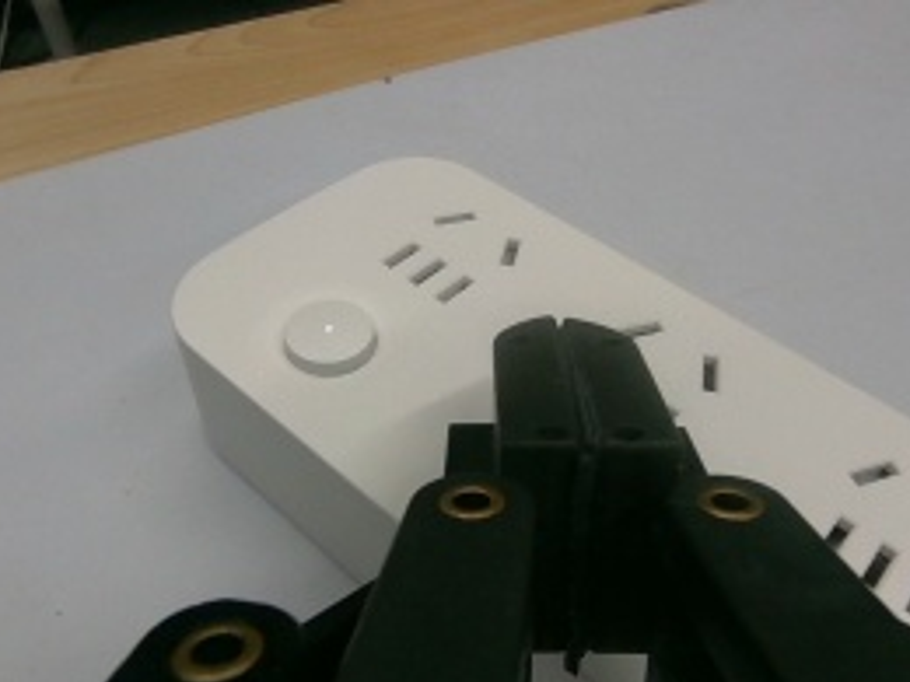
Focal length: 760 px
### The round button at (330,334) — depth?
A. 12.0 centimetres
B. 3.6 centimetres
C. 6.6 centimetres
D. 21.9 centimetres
A. 12.0 centimetres

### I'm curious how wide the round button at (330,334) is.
1.4 centimetres

